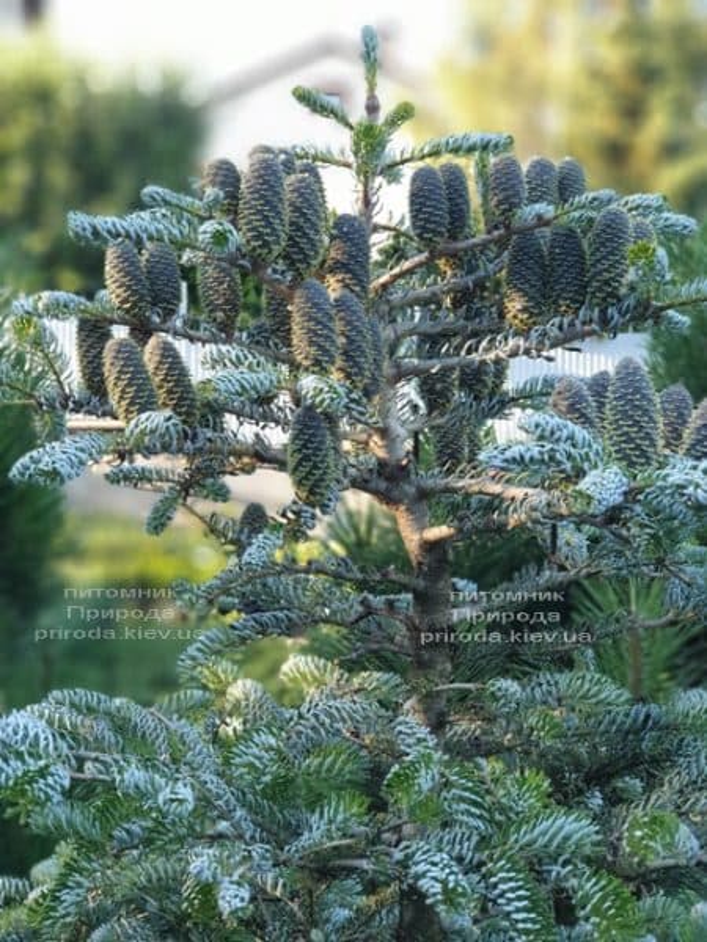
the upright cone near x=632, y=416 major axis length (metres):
0.06
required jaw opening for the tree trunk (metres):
0.02
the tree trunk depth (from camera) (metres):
1.36
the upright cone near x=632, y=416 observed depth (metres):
1.20
